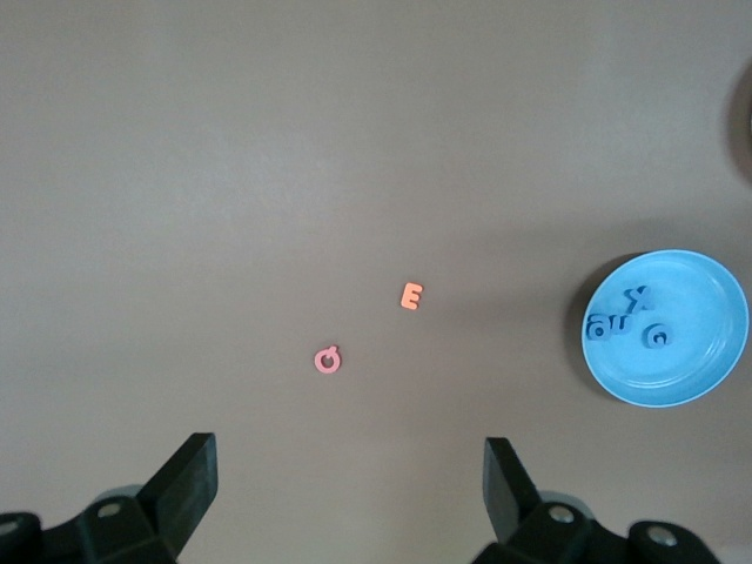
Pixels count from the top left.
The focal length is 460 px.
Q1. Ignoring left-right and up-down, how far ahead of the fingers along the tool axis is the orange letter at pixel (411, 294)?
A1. 413 millimeters

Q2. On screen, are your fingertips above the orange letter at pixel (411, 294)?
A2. no

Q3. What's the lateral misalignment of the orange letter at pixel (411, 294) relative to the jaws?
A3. right by 50 millimeters

